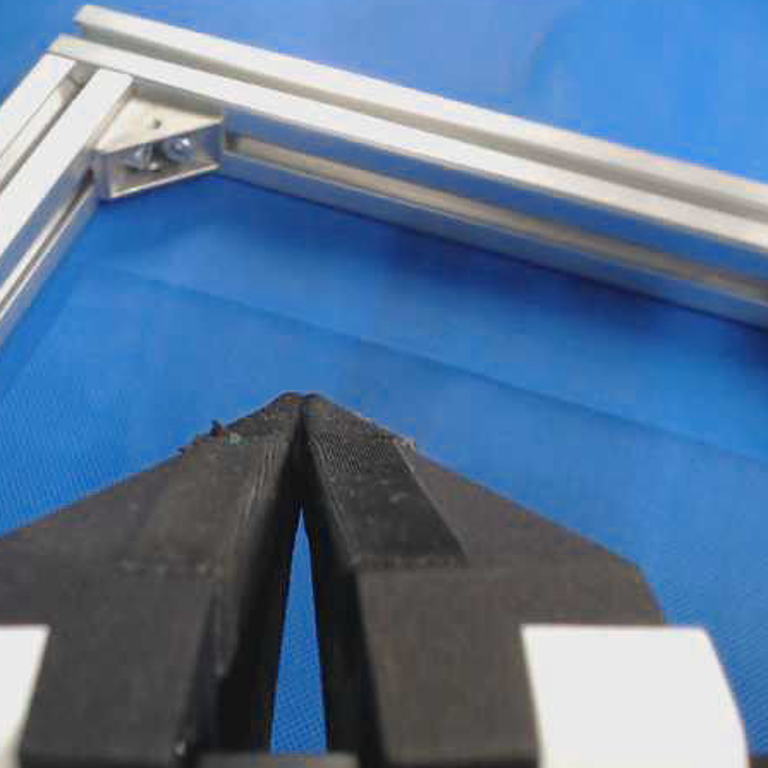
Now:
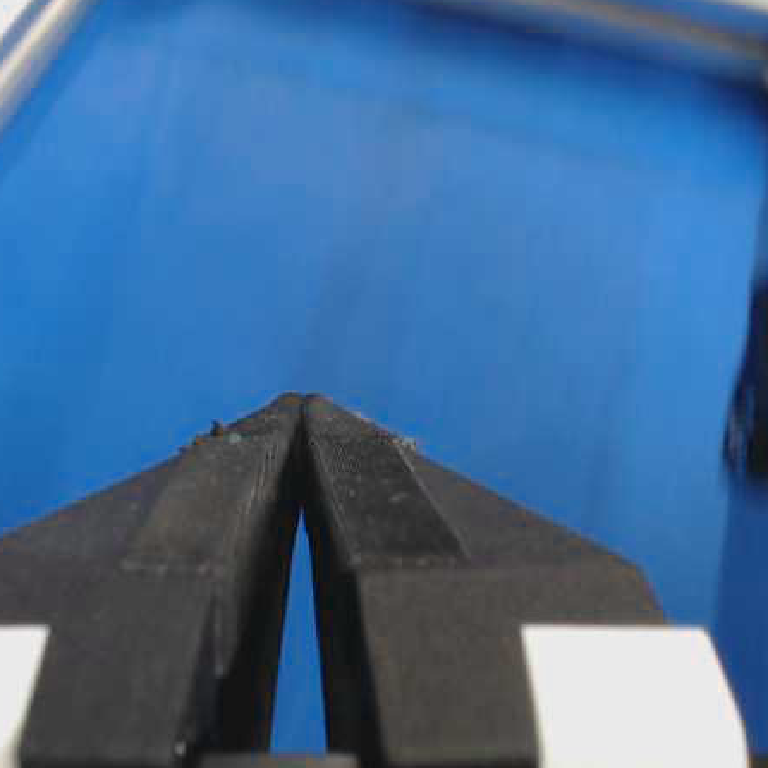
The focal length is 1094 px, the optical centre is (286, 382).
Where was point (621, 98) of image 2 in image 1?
[643, 349]
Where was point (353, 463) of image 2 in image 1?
on the gripper
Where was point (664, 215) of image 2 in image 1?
[692, 495]
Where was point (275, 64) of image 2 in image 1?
[269, 303]
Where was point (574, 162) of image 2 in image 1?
[593, 427]
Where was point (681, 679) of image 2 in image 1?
on the gripper
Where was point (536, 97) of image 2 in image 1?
[552, 346]
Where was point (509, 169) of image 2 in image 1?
[522, 435]
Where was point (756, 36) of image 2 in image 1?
out of view
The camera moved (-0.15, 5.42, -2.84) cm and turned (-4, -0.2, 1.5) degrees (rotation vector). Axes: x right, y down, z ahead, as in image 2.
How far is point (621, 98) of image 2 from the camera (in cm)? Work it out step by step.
Same point in image 1: (643, 349)
Lens distortion: small
Corrected for the turn = (643, 349) rotated by (4, 0.2, -1.5) degrees = (647, 263)
Shift in y = 263 − 98 = 165 px
Pixels from centre = 263 − 382 = -119 px
Depth = (focal length × move down − pixels from centre × move ahead) / shift = (1094 × 5.42 − (-119) × (-2.84)) / 165 = (5929.48 − 337.96) / 165 = 5591.52 / 165 = 33.9 cm
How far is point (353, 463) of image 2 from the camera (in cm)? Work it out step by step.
Same point in image 1: it moves with the camera, so can't triangulate
Depth by eye ≈ 11.3 cm
